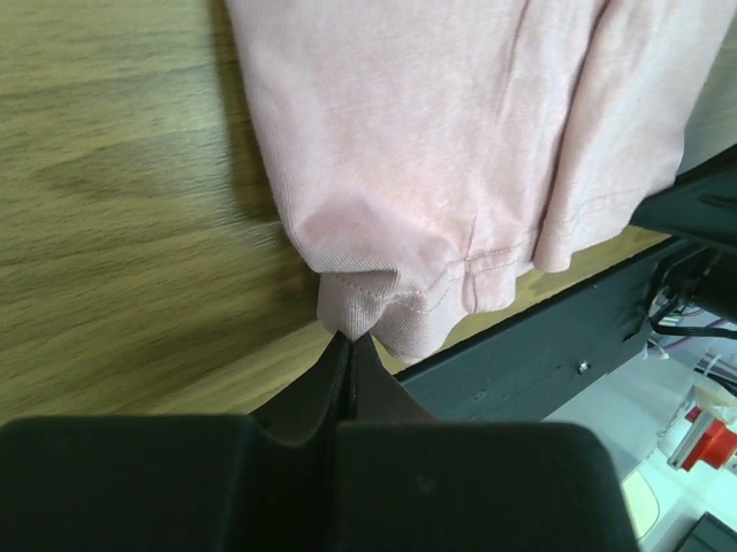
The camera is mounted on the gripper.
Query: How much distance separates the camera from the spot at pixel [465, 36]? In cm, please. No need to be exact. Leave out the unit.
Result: 13
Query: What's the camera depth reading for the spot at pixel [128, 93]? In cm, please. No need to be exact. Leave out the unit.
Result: 9
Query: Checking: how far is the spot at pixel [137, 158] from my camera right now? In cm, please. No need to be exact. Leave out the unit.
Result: 10
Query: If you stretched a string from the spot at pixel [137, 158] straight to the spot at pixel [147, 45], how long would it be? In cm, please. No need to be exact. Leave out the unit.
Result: 2
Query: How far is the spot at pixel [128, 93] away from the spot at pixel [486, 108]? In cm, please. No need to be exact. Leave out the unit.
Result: 11
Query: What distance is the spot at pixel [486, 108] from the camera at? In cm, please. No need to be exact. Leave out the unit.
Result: 15
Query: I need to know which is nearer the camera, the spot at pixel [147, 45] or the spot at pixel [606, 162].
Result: spot at pixel [147, 45]
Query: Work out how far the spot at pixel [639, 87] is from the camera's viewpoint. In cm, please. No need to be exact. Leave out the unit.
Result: 19
